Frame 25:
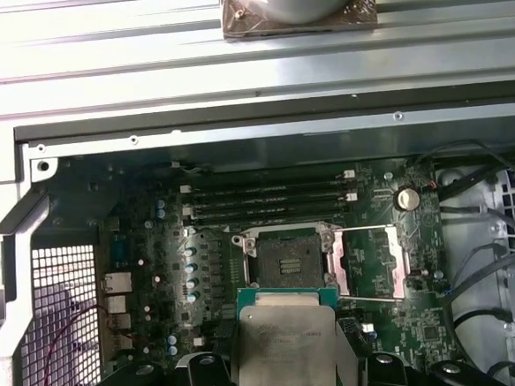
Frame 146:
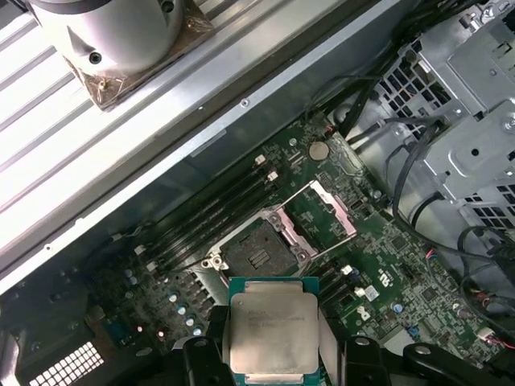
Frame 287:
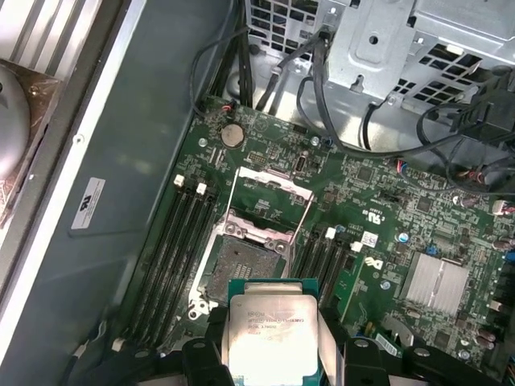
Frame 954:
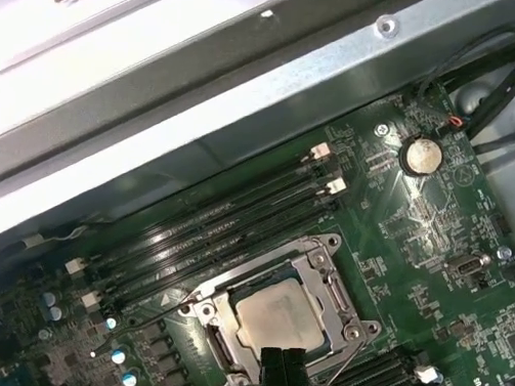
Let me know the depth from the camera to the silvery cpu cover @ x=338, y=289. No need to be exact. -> ~0.23 m
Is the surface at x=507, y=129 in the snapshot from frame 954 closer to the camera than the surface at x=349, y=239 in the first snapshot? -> yes
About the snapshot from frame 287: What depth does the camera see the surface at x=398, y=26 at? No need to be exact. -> ~0.21 m
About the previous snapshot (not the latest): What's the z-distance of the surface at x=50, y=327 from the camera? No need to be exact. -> ~0.19 m
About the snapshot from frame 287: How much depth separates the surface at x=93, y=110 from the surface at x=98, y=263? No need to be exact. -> ~0.08 m
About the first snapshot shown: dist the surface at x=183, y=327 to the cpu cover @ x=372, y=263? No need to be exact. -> ~0.18 m
